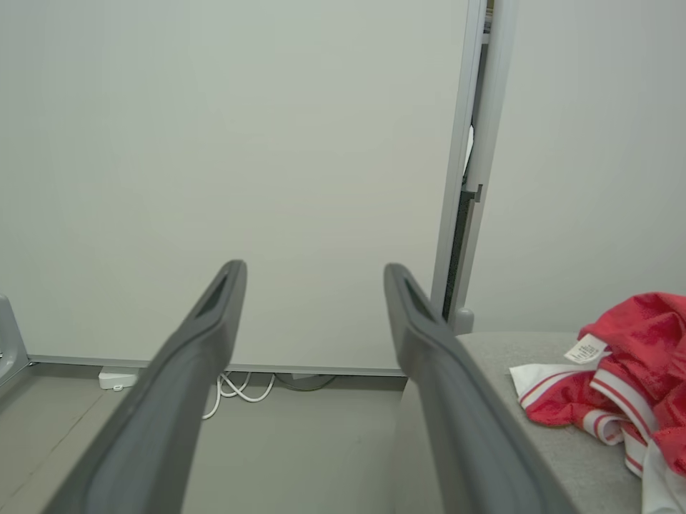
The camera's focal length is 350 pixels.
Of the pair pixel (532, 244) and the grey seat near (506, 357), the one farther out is pixel (532, 244).
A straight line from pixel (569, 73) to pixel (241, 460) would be 900 millimetres long.
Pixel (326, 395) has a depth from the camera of 825 millimetres.
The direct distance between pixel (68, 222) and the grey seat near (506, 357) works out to 807 millimetres.
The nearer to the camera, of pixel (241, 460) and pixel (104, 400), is pixel (241, 460).
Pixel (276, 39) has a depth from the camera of 562 millimetres.
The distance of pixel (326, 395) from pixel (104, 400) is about 516 millimetres.
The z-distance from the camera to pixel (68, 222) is 662 millimetres.
